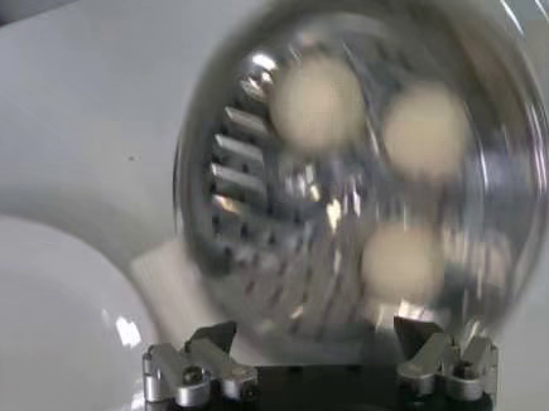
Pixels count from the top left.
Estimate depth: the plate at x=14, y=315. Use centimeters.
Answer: Its depth is about 42.2 cm.
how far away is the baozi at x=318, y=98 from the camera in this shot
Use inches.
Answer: Looks like 12.4 in.
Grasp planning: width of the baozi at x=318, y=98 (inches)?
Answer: About 2.8 in across.
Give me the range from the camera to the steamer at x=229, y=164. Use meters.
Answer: It's about 0.332 m away.
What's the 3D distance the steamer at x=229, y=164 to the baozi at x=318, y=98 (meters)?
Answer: Roughly 0.087 m in a straight line.
